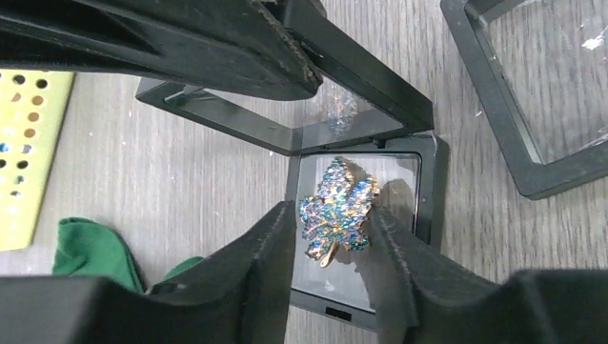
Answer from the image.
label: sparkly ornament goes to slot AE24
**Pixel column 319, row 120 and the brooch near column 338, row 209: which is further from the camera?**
pixel column 319, row 120

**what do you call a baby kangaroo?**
a joey

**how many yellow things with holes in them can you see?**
there's one yellow thing with holes.

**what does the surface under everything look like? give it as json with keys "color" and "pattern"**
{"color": "grey", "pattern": "wood grain"}

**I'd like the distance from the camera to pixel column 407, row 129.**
0.134 metres

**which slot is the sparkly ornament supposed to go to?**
slot AE24

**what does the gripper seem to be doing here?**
handling a sparkly ornament at an open case

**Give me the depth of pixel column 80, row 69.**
0.089 metres

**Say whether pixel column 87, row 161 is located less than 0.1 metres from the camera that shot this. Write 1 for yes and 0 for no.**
0

